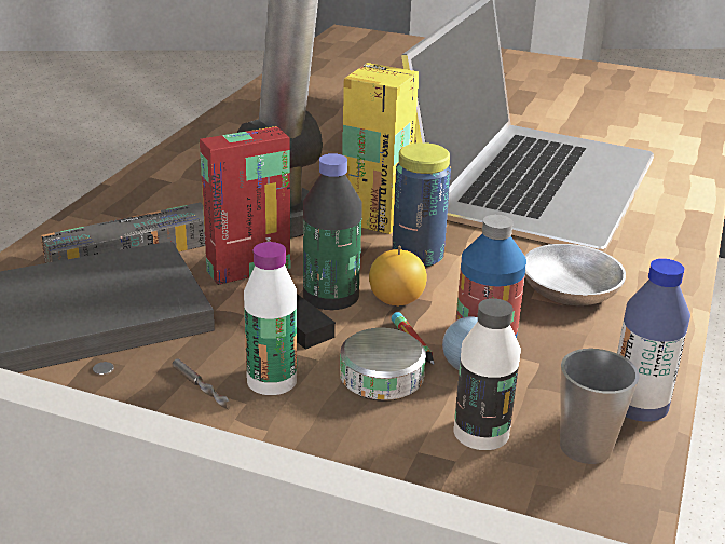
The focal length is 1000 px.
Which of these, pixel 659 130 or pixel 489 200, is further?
pixel 659 130

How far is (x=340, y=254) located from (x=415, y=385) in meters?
0.18

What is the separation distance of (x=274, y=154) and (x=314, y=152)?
0.13m

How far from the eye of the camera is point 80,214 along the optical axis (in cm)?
129.9

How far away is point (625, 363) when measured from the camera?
89.7 centimetres

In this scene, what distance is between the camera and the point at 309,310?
1079 mm

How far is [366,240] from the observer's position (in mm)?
1261

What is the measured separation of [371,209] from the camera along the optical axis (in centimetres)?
127.0

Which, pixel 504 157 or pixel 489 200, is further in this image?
pixel 504 157

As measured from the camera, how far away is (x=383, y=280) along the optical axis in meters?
1.10

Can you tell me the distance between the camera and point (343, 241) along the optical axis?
1076 millimetres

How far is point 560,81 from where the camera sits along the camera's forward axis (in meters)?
1.80

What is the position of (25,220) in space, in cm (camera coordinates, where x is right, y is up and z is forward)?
(-89.9, 13.7, 267.0)

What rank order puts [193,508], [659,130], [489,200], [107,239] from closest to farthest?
[193,508], [107,239], [489,200], [659,130]

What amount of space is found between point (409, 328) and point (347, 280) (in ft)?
0.30

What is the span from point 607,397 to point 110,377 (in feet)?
1.58

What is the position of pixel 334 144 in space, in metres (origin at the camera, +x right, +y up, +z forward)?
(-0.042, 0.195, 1.525)

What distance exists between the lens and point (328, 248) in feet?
3.54

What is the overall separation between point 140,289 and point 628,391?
1.734ft

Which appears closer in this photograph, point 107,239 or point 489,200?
point 107,239

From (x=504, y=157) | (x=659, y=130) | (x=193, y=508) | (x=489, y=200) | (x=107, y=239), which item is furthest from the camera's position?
(x=659, y=130)

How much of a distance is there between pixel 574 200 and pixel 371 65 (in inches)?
13.20

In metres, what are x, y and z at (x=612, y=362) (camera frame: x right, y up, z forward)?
(0.226, -0.082, 0.907)
